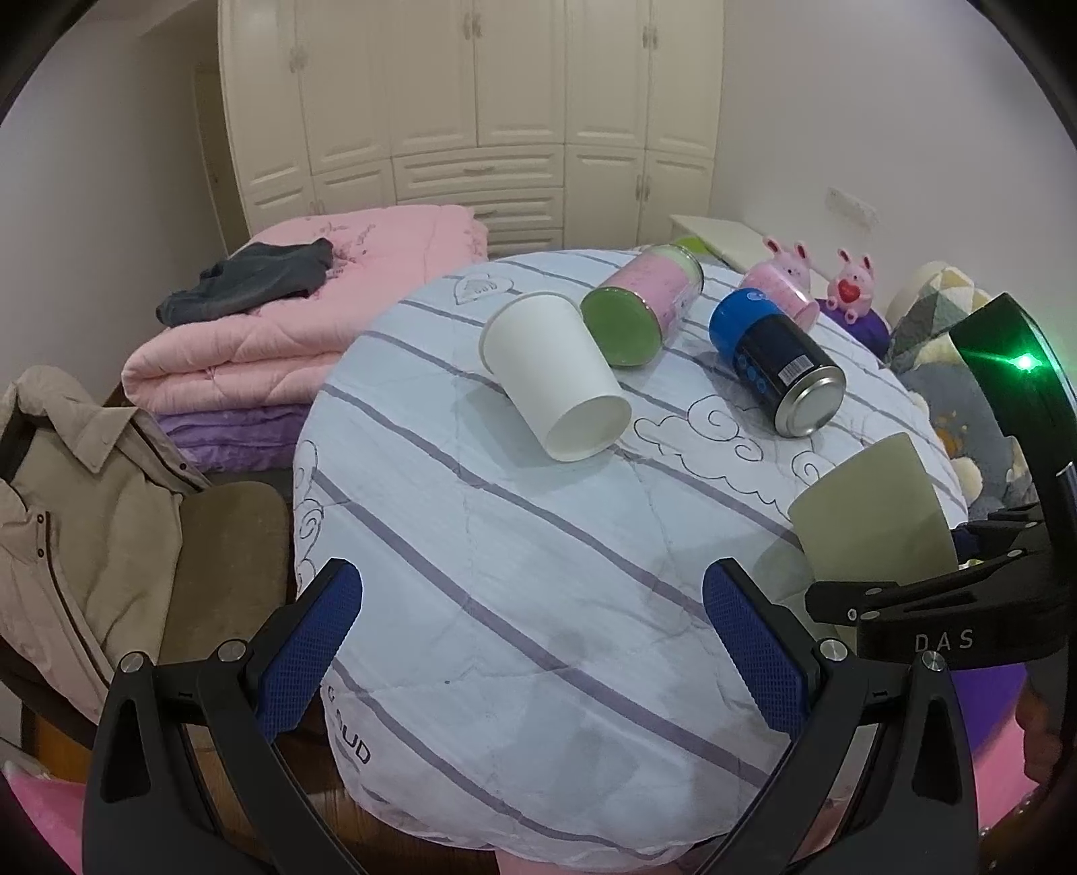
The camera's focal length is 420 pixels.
**If the white paper cup stays put, which way does the blue-black can go to reach it, right or left?**
Left

**Is the white paper cup narrow enough for gripper fingers that max out at 3 cm? Reply YES or NO.**
NO

